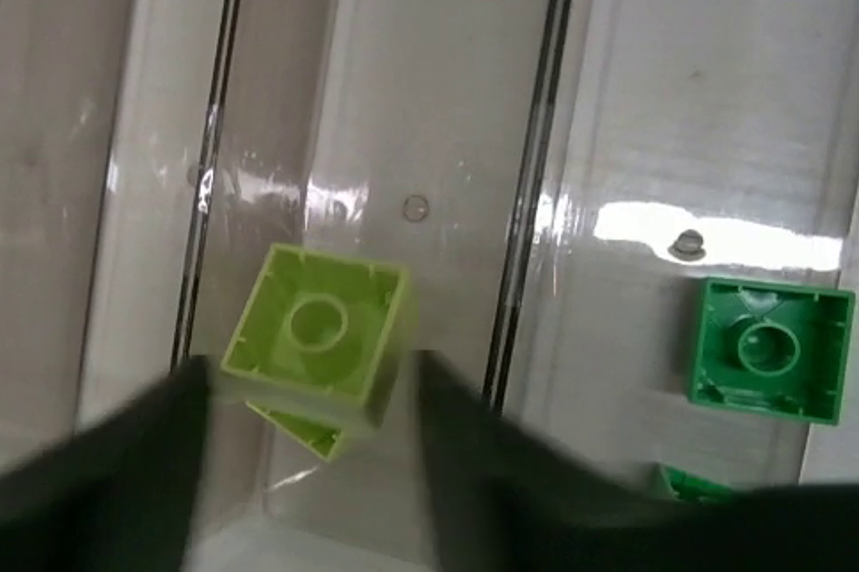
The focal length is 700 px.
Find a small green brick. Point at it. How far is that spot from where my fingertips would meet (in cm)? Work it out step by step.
Where the fingertips would meet: pixel (312, 367), depth ≈ 14.9 cm
Small green brick: pixel (772, 341), depth ≈ 16.9 cm
Forward = object depth - fingertip depth = 16.9 - 14.9 = 2.0 cm
Right of the fingertips ≈ 11.1 cm
Down from the fingertips ≈ -0.3 cm
Distance = √(forward² + right² + down²) = √(2.0² + 11.1² + (-0.3)²) = 11.3 cm
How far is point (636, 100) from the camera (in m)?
0.198
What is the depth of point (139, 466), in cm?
9.2
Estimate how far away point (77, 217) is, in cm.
26.5
